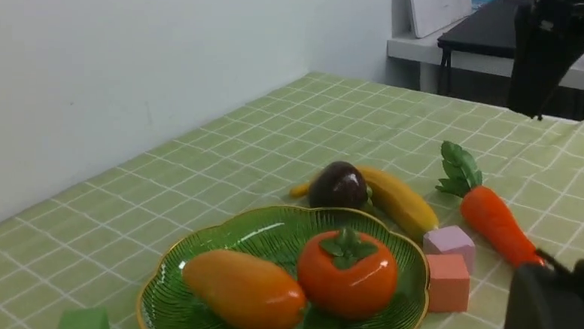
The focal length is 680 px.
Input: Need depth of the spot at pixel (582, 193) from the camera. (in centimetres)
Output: 71.5
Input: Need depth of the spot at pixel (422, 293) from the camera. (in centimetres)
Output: 54.8
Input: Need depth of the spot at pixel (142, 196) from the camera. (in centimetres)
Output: 78.0
